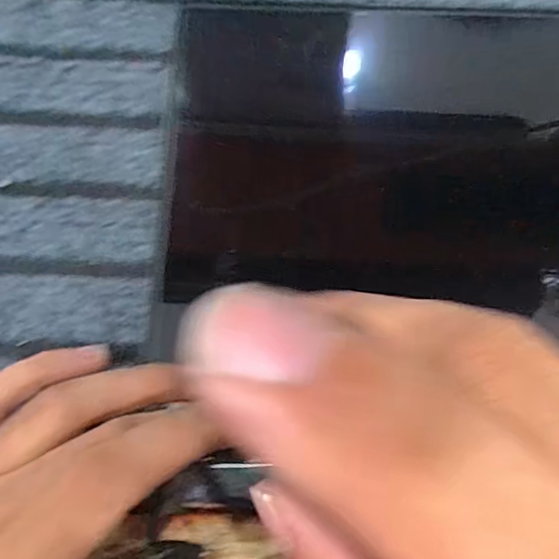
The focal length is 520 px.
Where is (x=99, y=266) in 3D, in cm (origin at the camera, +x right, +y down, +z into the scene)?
(-7.5, -0.6, 23.3)

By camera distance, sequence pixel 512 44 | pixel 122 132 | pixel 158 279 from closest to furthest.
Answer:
pixel 158 279, pixel 122 132, pixel 512 44

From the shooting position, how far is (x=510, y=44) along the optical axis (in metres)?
0.65

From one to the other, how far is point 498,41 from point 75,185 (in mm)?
617

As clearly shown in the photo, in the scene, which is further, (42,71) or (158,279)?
(42,71)

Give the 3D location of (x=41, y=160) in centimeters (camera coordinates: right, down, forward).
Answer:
(-10.4, -5.3, 24.5)

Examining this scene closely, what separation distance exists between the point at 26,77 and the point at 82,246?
9.1cm

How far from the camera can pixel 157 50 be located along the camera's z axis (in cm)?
26.1

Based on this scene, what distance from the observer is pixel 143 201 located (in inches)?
9.35

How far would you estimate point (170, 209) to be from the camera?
230mm

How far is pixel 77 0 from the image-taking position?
27.1 centimetres

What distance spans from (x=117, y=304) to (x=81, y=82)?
11.2cm

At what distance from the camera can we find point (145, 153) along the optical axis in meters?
0.24

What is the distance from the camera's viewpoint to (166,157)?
23.5cm

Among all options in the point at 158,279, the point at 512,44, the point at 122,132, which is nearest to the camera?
the point at 158,279

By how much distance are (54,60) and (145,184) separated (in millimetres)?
81

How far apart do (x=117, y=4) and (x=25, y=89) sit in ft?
0.20

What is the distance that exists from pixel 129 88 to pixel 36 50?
0.164ft

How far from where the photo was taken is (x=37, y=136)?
0.818ft

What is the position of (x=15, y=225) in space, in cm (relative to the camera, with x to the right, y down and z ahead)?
(-11.1, -2.3, 23.7)

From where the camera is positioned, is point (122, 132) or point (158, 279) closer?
point (158, 279)

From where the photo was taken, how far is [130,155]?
245 mm
